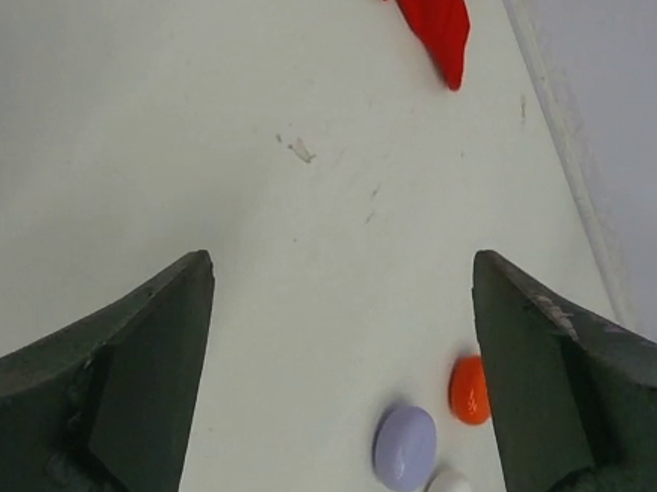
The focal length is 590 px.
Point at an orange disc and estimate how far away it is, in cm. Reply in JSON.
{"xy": [466, 388], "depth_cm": 40.5}
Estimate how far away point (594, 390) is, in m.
0.075
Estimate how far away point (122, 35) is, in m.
0.216
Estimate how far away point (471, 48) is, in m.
0.442
